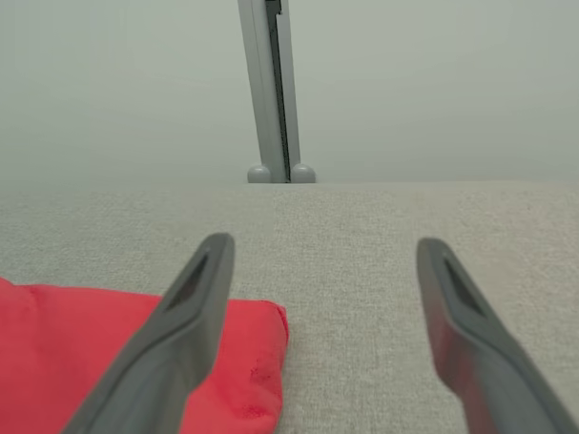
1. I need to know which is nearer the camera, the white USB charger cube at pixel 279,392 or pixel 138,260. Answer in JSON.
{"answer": null}
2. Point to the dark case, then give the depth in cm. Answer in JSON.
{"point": null, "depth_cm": null}
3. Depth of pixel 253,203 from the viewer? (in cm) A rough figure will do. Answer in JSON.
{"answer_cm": 42}
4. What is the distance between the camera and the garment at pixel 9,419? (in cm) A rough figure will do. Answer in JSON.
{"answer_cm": 21}
